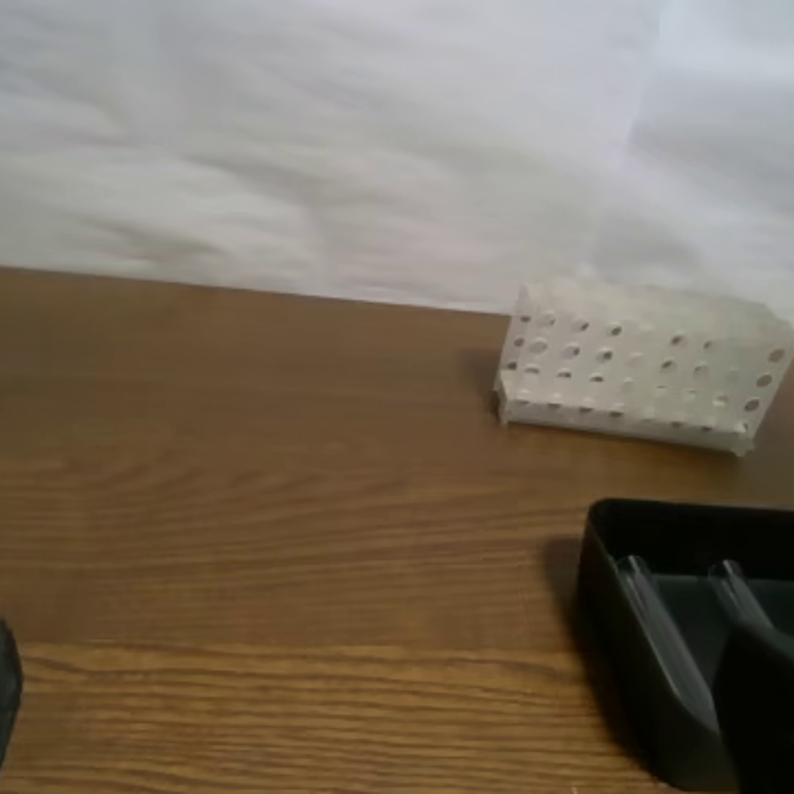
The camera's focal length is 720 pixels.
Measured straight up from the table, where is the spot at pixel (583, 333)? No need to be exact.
around 7 centimetres
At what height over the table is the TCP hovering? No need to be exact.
around 17 centimetres
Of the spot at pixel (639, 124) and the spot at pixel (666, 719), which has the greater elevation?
the spot at pixel (639, 124)
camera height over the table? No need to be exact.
around 25 centimetres
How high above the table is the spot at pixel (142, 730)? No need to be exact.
around 0 centimetres
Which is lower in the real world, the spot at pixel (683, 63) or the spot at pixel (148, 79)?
the spot at pixel (148, 79)
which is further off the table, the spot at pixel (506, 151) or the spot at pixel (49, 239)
the spot at pixel (506, 151)
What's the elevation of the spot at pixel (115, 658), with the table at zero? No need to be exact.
around 0 centimetres
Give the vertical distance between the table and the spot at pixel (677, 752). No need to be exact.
around 2 centimetres
